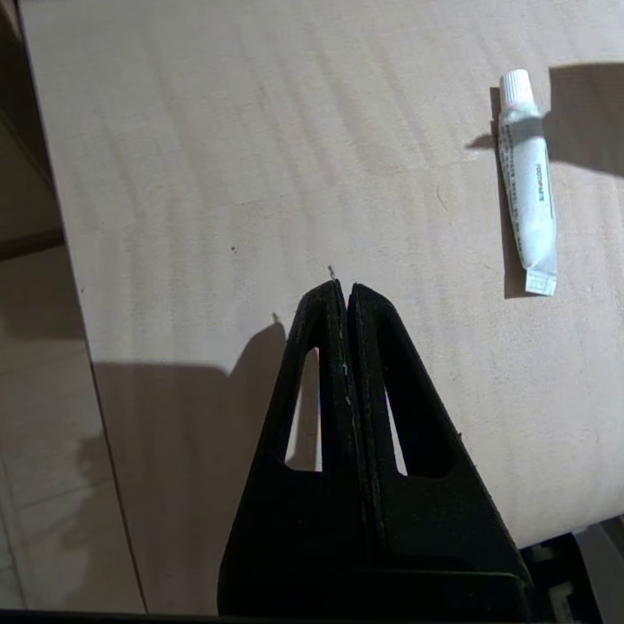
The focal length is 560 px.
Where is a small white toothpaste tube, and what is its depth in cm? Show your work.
Pixel: (527, 186)
Edge pixels: (511, 71), (542, 296)
Apparent size = √((542 − 511)² + (296 − 71)²) = 227 px
True size ≈ 7.6 cm
Depth = focal length × true size / apparent size = 560 × 7.6 / 227 = 18.7 cm
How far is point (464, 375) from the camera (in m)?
0.175
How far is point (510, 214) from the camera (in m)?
0.185
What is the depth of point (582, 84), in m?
0.197
